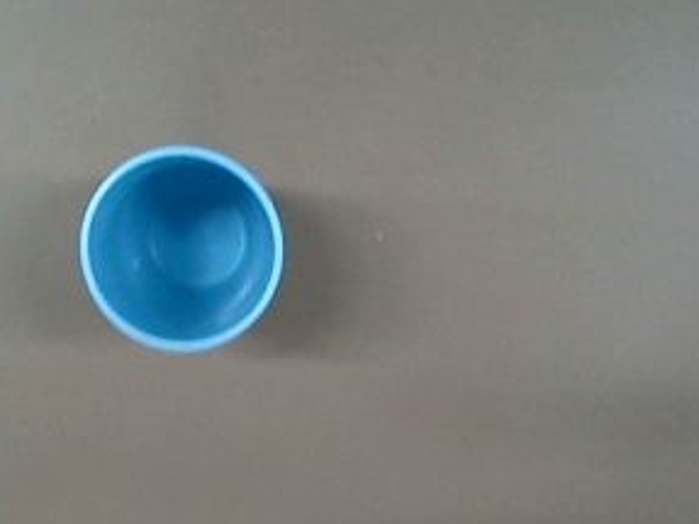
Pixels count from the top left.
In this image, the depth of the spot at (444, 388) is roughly 486mm.
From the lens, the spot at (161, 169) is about 399mm away.
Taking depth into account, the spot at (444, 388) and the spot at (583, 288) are 86mm apart.
